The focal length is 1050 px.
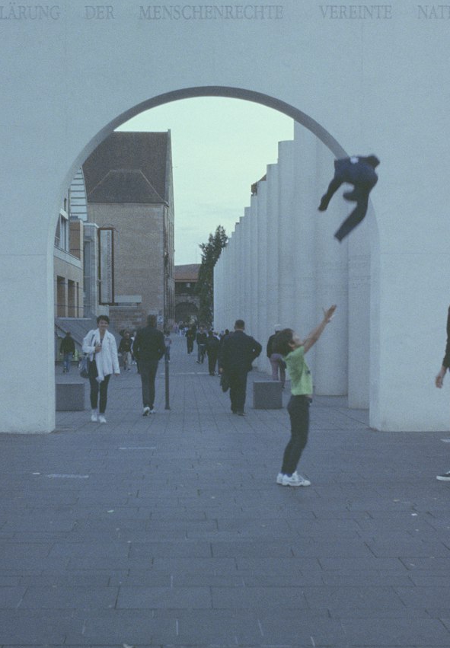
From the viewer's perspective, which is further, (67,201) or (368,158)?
(67,201)

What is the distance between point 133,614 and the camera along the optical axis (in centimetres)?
547

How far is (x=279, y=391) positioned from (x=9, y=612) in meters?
13.8

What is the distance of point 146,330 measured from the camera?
17.3 metres

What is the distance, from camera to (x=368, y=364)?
739 inches

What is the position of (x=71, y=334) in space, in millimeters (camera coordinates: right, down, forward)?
(-5052, 350, 34340)

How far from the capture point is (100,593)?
587 cm

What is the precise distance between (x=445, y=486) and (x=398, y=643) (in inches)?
185

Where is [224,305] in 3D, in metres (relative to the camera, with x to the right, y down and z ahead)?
(-0.05, -1.09, 63.28)

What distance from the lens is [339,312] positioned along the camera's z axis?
22.8m

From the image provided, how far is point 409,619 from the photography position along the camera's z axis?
5407 millimetres

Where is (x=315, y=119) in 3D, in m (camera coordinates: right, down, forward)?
(1.17, -2.64, 13.78)

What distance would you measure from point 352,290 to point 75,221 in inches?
1286

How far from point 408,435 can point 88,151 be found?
5.63 m

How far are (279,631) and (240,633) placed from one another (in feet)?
0.65

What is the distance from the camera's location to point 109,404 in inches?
777

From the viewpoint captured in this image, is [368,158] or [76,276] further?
[76,276]

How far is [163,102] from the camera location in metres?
14.2

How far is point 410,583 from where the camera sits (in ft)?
20.0

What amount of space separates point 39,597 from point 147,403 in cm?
1137
